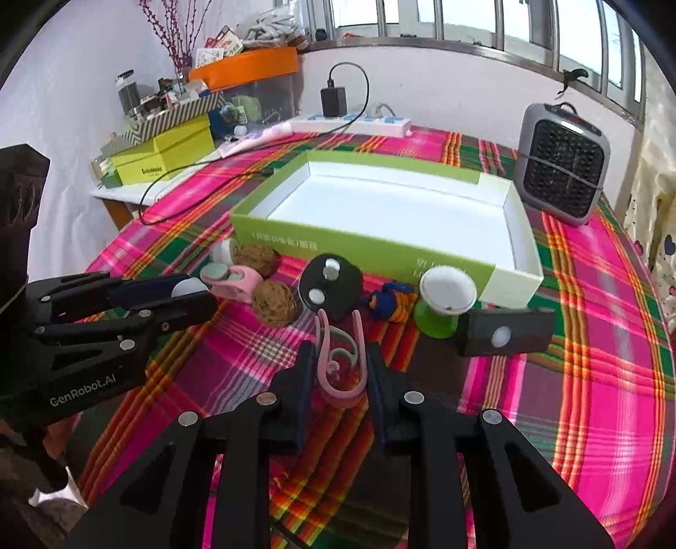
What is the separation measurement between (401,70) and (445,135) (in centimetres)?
21.5

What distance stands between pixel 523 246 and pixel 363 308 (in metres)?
0.138

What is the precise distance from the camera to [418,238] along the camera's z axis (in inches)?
8.24

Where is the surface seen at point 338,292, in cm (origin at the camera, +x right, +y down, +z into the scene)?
(0.1, 0.5, 16.2)

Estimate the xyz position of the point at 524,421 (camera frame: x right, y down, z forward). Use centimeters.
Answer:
(10.8, 7.9, 10.4)

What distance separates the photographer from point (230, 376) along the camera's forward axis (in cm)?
14.3

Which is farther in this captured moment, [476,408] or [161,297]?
[161,297]

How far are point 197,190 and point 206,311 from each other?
28.5 centimetres

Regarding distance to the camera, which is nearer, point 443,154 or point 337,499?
point 337,499

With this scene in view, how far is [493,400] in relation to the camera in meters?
0.117

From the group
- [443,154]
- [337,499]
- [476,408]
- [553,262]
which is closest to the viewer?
[337,499]

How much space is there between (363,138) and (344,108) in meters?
0.113

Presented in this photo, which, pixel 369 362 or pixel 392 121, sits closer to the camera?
pixel 369 362

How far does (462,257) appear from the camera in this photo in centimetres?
14.2

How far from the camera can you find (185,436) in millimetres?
55

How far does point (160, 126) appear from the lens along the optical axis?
12.85 inches

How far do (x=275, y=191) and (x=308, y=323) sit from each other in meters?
0.153

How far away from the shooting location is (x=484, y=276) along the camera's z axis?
14.4cm

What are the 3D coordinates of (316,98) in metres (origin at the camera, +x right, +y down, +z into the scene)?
(-0.054, -0.510, 0.581)

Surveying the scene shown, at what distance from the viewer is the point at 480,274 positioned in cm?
14.4

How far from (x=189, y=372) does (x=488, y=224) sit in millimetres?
280

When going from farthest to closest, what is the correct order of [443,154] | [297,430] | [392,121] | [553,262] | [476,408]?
[392,121] → [443,154] → [553,262] → [476,408] → [297,430]

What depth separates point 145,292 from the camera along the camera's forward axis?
0.132m
